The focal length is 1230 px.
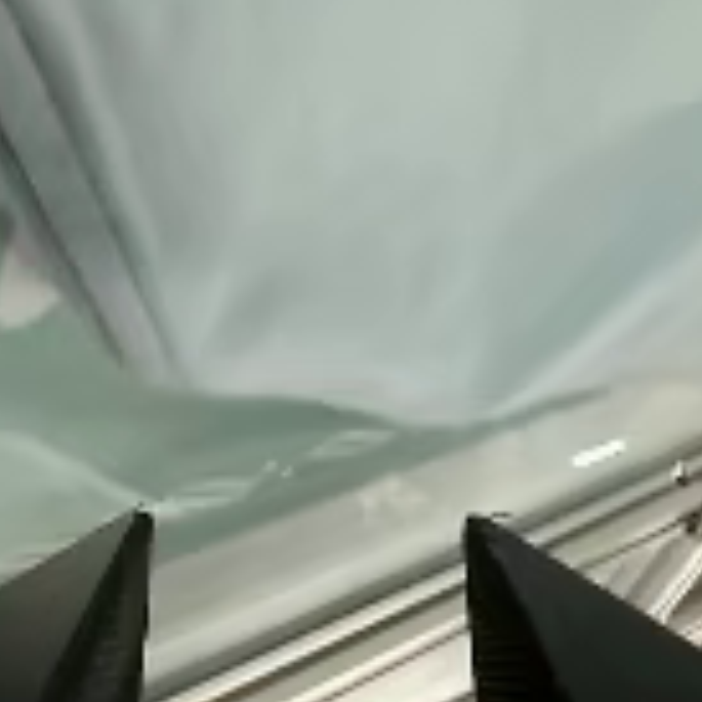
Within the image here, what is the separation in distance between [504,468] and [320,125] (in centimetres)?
16.6

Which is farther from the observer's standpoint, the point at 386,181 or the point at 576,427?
the point at 576,427

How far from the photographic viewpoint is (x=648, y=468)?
1.303 ft

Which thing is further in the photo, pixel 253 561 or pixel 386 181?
pixel 253 561

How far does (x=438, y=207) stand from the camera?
0.22m

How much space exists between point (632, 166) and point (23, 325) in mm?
132

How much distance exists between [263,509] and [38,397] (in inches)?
3.23

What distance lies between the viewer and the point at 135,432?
212mm

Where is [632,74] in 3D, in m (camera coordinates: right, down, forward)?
(0.051, -0.050, 0.225)

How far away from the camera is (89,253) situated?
0.17 meters

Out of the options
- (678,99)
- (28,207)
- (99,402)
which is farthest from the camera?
(678,99)

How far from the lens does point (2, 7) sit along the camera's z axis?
134mm

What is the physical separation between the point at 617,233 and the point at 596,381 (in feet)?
0.21

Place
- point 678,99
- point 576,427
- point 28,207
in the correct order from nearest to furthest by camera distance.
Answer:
1. point 28,207
2. point 678,99
3. point 576,427

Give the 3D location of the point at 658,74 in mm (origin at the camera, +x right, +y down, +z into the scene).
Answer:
(57, -52, 231)

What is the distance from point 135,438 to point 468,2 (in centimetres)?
9.1

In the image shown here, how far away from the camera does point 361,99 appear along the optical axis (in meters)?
0.18

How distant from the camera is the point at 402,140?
0.644ft

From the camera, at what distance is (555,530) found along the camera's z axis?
0.38m

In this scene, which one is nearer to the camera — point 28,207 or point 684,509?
point 28,207

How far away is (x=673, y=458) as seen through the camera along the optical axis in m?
0.40

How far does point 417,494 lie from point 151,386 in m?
0.12

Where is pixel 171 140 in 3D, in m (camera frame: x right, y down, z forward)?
(-0.024, -0.028, 0.165)
